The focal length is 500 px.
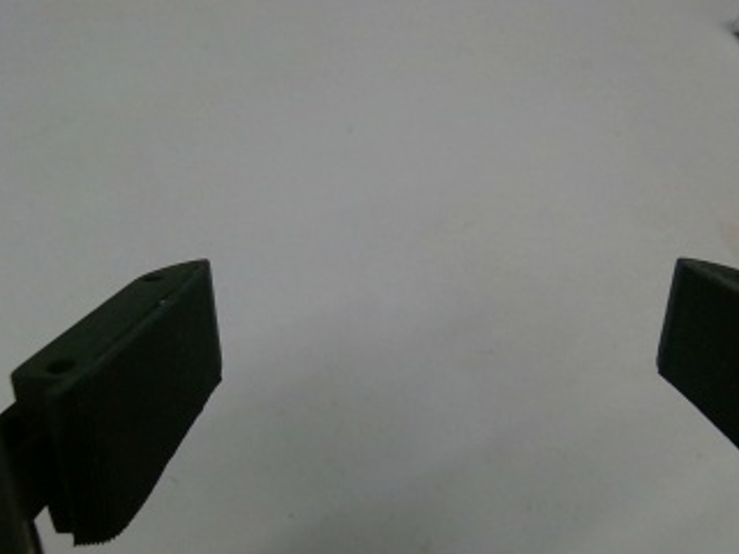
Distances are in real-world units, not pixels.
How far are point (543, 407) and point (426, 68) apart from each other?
0.656 feet

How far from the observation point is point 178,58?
271 mm

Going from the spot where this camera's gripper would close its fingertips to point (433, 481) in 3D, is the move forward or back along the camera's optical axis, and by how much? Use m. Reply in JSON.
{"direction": "forward", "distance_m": 0.041}

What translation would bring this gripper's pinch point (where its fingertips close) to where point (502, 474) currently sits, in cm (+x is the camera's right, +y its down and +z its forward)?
(2.3, 5.9, 4.2)

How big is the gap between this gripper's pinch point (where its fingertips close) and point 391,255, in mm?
92

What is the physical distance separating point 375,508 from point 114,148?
187 millimetres

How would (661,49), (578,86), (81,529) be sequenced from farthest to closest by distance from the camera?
(661,49) → (578,86) → (81,529)

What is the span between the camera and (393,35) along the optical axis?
298 millimetres

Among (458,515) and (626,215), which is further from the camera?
(626,215)

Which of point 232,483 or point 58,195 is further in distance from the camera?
point 58,195

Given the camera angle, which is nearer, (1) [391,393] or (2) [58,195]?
(1) [391,393]

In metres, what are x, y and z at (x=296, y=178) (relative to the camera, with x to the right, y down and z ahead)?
(-0.031, -0.043, 0.224)

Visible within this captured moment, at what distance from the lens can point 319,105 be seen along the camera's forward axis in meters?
0.26

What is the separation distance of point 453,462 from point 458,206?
0.363ft

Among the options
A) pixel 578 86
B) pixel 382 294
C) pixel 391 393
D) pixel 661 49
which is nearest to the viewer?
pixel 391 393

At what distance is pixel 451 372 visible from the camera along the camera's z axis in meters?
0.17

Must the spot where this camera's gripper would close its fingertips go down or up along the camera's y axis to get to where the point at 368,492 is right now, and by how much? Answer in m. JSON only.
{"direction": "down", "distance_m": 0.062}

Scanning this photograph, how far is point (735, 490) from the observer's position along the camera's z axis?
0.498 feet

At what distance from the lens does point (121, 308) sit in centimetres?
8.0

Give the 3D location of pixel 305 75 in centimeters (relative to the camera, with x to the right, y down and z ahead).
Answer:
(-3.3, -10.7, 26.9)

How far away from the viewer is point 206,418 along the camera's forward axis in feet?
0.53

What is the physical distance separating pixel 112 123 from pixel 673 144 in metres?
0.28

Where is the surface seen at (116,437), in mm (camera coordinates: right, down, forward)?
(-34, 22, 70)

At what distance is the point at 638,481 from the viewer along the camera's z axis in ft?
0.50

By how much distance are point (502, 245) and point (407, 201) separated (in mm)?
45

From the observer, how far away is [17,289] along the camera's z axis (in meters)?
0.18

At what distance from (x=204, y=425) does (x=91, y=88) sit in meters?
0.19
